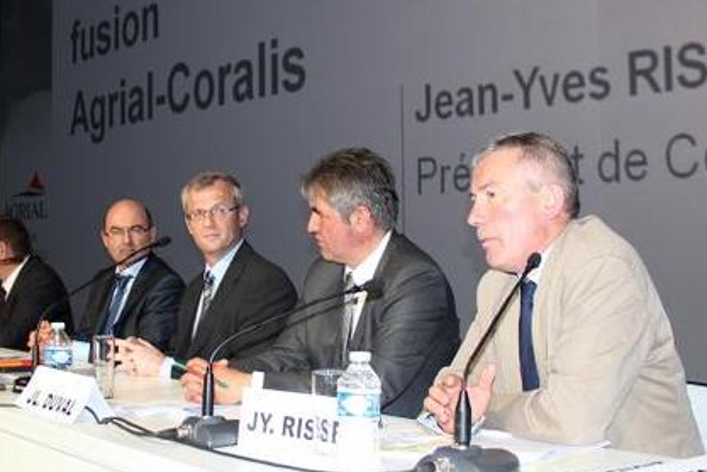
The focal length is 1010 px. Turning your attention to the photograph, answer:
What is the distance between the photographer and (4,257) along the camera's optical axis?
14.0 feet

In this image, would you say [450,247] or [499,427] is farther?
[450,247]

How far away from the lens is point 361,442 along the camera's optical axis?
4.45 feet

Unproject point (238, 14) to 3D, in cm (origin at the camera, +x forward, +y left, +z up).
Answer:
(531, 61, 117)

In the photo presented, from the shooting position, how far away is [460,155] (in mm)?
4136

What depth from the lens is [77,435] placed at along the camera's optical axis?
1661mm

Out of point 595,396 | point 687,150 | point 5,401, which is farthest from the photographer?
point 687,150

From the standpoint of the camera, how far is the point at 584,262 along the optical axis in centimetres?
184

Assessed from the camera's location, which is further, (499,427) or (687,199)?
(687,199)

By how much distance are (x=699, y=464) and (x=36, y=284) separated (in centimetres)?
314

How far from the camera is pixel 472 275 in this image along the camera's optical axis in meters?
4.20

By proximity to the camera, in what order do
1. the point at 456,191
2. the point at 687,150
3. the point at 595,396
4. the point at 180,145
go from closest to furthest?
the point at 595,396 → the point at 687,150 → the point at 456,191 → the point at 180,145

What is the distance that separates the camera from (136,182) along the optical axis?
19.5ft

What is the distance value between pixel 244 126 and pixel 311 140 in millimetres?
527

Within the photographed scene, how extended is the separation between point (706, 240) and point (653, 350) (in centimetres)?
176

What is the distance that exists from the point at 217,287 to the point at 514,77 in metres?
1.58

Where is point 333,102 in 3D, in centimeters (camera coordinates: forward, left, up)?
(476, 10, 63)

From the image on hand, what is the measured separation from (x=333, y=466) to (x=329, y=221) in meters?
1.25

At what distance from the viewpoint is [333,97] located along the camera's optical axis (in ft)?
15.6

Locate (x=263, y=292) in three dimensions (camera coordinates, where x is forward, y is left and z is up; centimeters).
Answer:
(304, 27, -17)

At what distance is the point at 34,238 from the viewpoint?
6876 millimetres

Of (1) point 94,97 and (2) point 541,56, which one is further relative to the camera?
(1) point 94,97

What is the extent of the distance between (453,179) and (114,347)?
6.56ft
